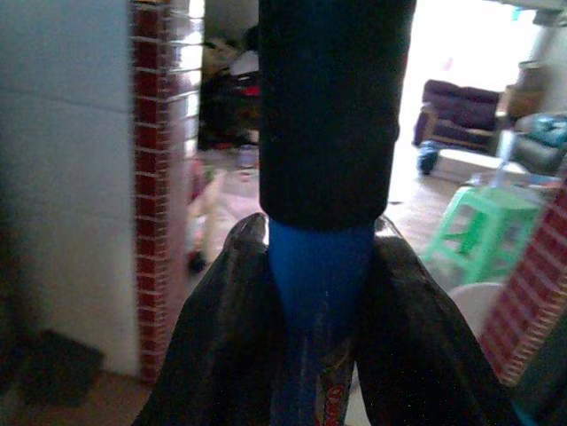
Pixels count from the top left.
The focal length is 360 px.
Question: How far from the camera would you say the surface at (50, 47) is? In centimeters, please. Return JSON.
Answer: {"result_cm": 64.0}

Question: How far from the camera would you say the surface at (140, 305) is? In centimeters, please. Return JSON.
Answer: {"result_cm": 85.1}

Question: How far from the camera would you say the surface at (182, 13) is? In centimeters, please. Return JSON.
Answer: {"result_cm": 64.6}

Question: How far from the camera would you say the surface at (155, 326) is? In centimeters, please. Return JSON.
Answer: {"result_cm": 86.3}

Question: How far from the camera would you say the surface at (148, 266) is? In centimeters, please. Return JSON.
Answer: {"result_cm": 79.5}

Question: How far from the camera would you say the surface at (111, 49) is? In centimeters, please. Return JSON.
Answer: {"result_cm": 62.1}

